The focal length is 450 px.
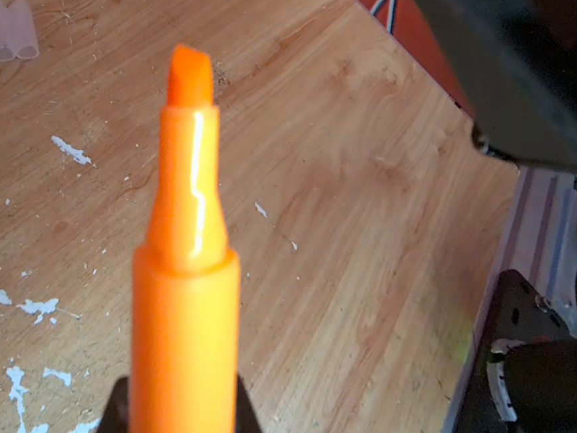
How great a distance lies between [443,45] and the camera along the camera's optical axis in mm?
84

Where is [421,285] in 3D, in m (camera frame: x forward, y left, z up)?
(0.405, -0.097, -0.047)

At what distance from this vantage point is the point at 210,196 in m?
0.062

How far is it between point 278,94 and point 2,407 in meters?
0.290

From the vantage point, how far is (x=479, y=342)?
421 mm

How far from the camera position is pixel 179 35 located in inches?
13.59

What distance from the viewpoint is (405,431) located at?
346 millimetres

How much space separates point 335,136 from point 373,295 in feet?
0.412

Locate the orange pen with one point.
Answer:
[185, 299]

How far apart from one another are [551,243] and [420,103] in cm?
17.8

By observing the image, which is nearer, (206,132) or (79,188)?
(206,132)

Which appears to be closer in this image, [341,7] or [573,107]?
[573,107]

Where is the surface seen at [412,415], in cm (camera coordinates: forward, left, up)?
(35.4, -7.5, -12.0)

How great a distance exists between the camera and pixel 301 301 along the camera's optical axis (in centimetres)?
33.0

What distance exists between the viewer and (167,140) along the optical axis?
5.9 centimetres

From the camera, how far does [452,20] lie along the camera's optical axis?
77 mm
